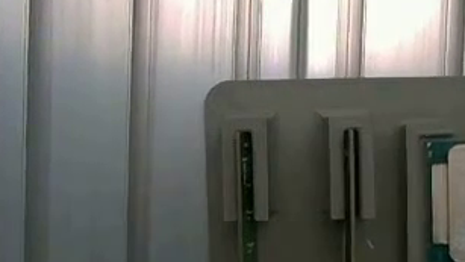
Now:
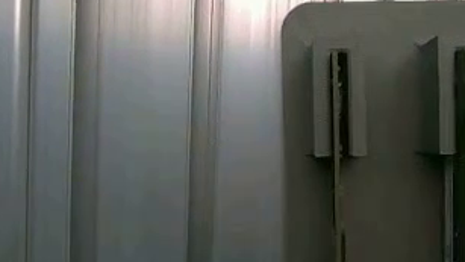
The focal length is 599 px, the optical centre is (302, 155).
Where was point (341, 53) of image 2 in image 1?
[246, 133]
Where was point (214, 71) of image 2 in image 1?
[147, 137]
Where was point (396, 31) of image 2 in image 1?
[302, 104]
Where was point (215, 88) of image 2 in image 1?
[149, 152]
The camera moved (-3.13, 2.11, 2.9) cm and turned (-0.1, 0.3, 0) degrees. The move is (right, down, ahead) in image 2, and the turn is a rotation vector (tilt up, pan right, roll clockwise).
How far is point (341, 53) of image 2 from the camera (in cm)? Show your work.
Match in image 1: (246, 133)
Lens distortion: small
Corrected for the turn = (246, 133) rotated by (0.1, -0.3, 0) degrees = (243, 132)
Parallax in x = 243 - 341 = -98 px
Pixels from centre = 243 - 302 = -59 px
Depth = (focal length * move right - pixels from centre * move ahead) / parallax = (599 * (-3.13) - (-59) * 2.9) / (-98) = (-1874.87 - (-171.1)) / (-98) = -1703.77 / (-98) = 17.4 cm
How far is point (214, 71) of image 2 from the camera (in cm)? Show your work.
Match in image 1: (147, 137)
Lens distortion: small
Corrected for the turn = (147, 137) rotated by (0.1, -0.3, 0) degrees = (144, 136)
Parallax in x = 144 - 214 = -70 px
Pixels from centre = 144 - 302 = -158 px
Depth = (focal length * move right - pixels from centre * move ahead) / parallax = (599 * (-3.13) - (-158) * 2.9) / (-70) = (-1874.87 - (-458.2)) / (-70) = -1416.67 / (-70) = 20.2 cm
